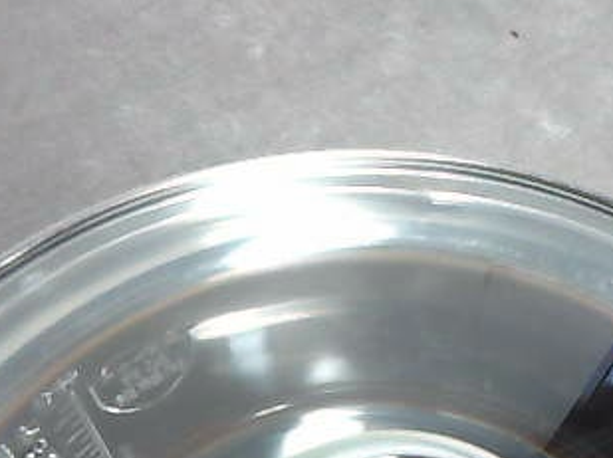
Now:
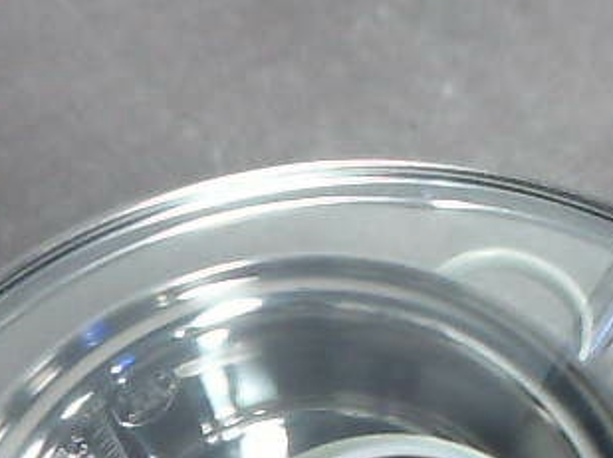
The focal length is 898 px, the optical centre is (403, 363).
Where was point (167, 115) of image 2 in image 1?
out of view
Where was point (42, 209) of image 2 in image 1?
[28, 104]
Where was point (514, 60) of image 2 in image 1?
out of view
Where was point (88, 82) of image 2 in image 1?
out of view
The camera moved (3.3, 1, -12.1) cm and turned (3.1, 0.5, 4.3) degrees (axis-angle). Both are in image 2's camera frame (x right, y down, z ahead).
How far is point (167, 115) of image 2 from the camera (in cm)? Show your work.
Match in image 1: out of view, so can't triangulate
Depth by eye ~ 57.0 cm
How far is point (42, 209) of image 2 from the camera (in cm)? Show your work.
Match in image 1: (28, 104)
Lens distortion: small
Without the rotation = (28, 104) rotated by (-3.1, -0.5, -4.3) degrees = (7, 184)
Shift in x = 7 - 42 = -35 px
Pixels from centre = 7 - 403 = -396 px
Depth = (focal length * move right - pixels from centre * move ahead) / shift = (898 * 3.3 - (-396) * (-12.1)) / (-35) = (2963.4 - 4791.6) / (-35) = -1828.2 / (-35) = 52.2 cm
